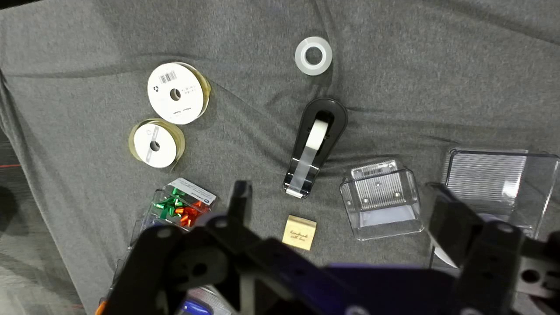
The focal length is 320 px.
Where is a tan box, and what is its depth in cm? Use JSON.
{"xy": [299, 232], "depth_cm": 57.3}
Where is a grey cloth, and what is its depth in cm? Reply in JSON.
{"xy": [245, 144], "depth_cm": 55.8}
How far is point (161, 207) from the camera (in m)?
0.56
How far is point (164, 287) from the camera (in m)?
0.09
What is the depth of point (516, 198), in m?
0.49
